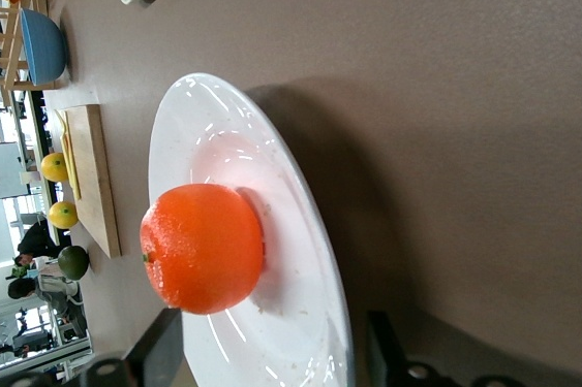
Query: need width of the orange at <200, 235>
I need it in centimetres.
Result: 6.1
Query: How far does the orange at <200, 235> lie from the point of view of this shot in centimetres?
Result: 19.4
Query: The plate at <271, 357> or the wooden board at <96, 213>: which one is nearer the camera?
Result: plate
